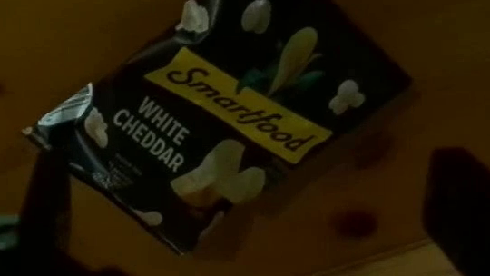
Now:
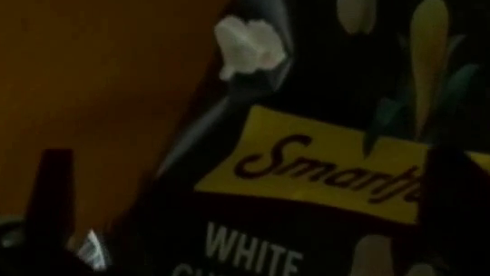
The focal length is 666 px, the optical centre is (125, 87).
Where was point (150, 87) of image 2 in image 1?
[147, 20]
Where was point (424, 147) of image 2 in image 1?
[271, 102]
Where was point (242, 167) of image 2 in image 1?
[171, 75]
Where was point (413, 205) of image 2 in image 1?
[260, 133]
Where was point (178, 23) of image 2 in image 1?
out of view
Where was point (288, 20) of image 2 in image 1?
[216, 12]
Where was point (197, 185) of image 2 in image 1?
[145, 75]
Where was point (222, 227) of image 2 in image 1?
[152, 101]
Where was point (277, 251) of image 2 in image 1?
[176, 124]
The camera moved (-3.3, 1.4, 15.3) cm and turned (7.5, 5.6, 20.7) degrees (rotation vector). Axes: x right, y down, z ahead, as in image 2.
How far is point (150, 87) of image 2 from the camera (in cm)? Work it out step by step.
Match in image 1: (147, 20)
Lens distortion: small
With the camera's turn undone = (147, 20) rotated by (-7.5, -5.6, -20.7) degrees = (74, 114)
Shift in x = 74 - 150 = -76 px
Pixels from centre = 74 - 125 = -51 px
Depth = (focal length * move right - pixels from centre * move ahead) / shift = (666 * (-3.3) - (-51) * 15.3) / (-76) = (-2197.8 - (-780.3)) / (-76) = -1417.5 / (-76) = 18.7 cm
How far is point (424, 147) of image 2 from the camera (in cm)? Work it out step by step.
Match in image 1: (271, 102)
Lens distortion: small
With the camera's turn undone = (271, 102) rotated by (-7.5, -5.6, -20.7) degrees = (217, 146)
Shift in x = 217 - 424 = -207 px
Pixels from centre = 217 - 125 = 92 px
Depth = (focal length * move right - pixels from centre * move ahead) / shift = (666 * (-3.3) - 92 * 15.3) / (-207) = (-2197.8 - 1407.6) / (-207) = -3605.4 / (-207) = 17.4 cm
